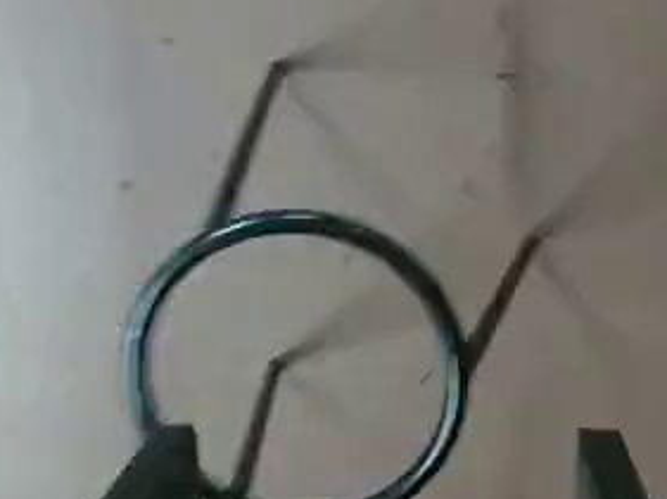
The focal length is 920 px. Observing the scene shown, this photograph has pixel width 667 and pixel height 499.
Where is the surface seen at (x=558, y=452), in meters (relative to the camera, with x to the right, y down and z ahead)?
(0.087, 0.077, 0.354)

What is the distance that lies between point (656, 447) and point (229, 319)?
6.64 inches

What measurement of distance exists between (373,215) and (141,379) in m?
0.108

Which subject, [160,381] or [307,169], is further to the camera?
[160,381]

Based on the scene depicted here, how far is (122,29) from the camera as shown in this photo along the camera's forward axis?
1.070 ft

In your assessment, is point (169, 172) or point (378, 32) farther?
point (169, 172)

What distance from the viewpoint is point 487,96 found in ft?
1.033

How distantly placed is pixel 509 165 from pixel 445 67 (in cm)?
4.2

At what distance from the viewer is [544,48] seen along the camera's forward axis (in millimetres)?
307

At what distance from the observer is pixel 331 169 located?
1.087ft

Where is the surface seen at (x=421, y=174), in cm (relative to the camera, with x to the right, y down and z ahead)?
(3.2, -2.7, 32.7)

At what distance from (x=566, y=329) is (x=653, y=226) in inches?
1.96

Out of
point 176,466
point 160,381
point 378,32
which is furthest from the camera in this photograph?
point 160,381

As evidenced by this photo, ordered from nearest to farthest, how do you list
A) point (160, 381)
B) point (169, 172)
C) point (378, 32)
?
1. point (378, 32)
2. point (169, 172)
3. point (160, 381)

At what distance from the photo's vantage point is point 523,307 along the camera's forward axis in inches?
13.30

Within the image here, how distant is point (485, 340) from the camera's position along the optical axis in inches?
13.52

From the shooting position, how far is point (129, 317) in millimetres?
357

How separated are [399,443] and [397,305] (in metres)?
0.056

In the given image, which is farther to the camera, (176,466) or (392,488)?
(392,488)

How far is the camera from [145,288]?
1.151 ft

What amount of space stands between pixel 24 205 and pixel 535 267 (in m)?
0.188

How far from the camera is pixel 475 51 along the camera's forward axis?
310 millimetres

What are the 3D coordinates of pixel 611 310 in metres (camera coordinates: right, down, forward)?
(0.102, 0.022, 0.333)
